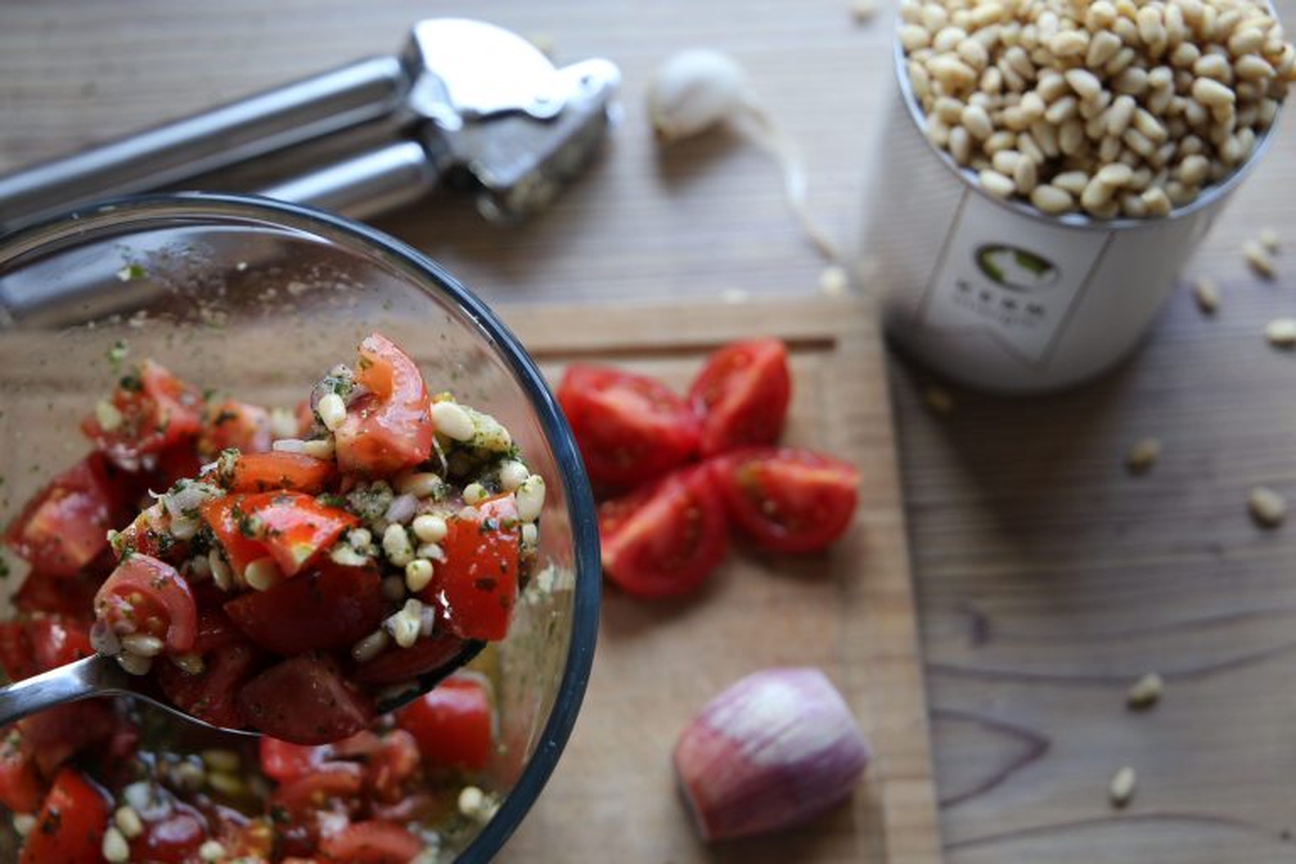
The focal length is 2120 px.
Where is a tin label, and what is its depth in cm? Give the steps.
Pixel: (1009, 277)
Endpoints: (927, 291), (1097, 264)
Apparent span = √((1097 − 927)² + (291 − 264)²) = 172 px
Real span ≈ 4.2 cm
Distance = focal length × real span ÷ apparent span = 2120 × 4.2 ÷ 172 = 51.8 cm
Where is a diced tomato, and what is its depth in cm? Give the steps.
Pixel: (313, 610)
Endpoints: (235, 623), (383, 598)
Apparent span = √((383 − 235)² + (623 − 598)²) = 150 px
Real span ≈ 3.1 cm
Distance = focal length × real span ÷ apparent span = 2120 × 3.1 ÷ 150 = 43.8 cm
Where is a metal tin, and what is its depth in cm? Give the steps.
Pixel: (1013, 265)
Endpoints: (864, 228), (1161, 302)
Apparent span = √((1161 − 864)² + (302 − 228)²) = 306 px
Real span ≈ 7.5 cm
Distance = focal length × real span ÷ apparent span = 2120 × 7.5 ÷ 306 = 52.0 cm
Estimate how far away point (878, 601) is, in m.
0.53
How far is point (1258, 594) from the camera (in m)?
0.55
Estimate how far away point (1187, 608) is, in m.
0.55
